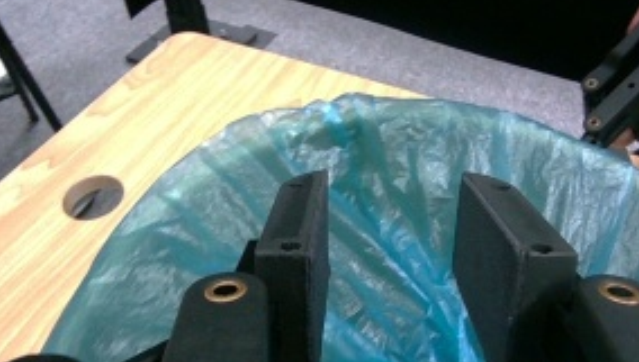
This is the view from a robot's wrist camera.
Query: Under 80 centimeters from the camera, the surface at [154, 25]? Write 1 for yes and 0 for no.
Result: 0
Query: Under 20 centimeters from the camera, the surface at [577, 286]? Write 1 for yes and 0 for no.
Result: 1
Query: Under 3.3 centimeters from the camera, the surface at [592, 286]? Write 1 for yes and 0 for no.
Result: 0
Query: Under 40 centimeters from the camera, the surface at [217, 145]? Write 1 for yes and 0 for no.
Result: 1
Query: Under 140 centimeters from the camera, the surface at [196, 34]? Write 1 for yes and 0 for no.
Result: 1
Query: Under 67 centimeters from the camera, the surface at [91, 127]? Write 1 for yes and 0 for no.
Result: 1
